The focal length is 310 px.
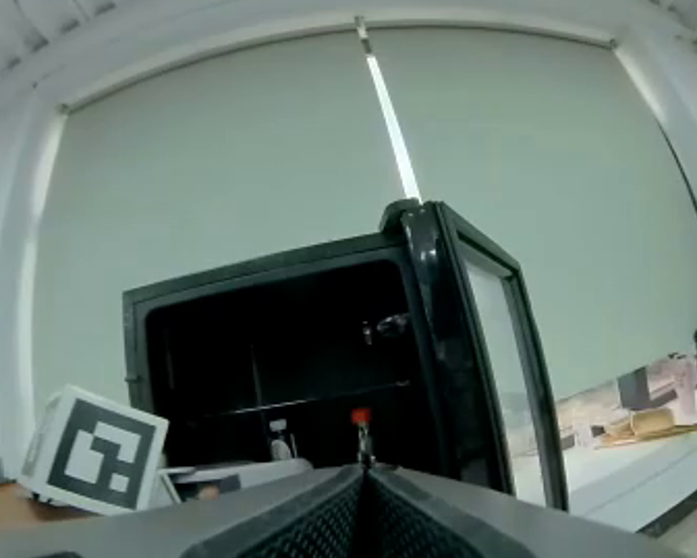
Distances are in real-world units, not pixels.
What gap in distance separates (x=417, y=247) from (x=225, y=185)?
1.126 metres

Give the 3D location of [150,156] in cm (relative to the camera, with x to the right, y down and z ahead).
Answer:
(-89.5, -56.2, 126.9)

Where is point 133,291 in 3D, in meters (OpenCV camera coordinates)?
(-0.273, 0.012, 0.360)

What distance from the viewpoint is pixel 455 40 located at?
140.6 centimetres

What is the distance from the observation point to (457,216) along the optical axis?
322 millimetres

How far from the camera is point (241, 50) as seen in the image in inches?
55.71

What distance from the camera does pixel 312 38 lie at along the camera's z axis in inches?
55.85

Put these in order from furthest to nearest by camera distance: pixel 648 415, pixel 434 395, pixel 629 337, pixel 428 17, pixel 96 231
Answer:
pixel 428 17 → pixel 96 231 → pixel 629 337 → pixel 648 415 → pixel 434 395

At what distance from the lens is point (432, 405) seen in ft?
0.972

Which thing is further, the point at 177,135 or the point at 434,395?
the point at 177,135

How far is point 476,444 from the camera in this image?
241mm

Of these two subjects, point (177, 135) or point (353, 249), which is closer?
point (353, 249)

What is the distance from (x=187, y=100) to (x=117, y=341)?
1.132m

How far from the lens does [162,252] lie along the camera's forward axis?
3.770 ft

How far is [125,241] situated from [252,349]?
94.6cm

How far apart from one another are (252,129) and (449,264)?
4.212 feet

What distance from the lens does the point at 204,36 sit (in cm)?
135.7

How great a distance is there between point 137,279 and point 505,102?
5.825 ft

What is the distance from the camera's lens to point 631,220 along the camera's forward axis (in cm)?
114.3

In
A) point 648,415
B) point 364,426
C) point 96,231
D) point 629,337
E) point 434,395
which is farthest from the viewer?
point 96,231

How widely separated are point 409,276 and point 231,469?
9.73 inches

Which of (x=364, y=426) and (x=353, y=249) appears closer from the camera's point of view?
(x=353, y=249)

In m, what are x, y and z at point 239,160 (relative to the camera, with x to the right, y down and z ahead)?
(-0.449, -0.489, 1.237)
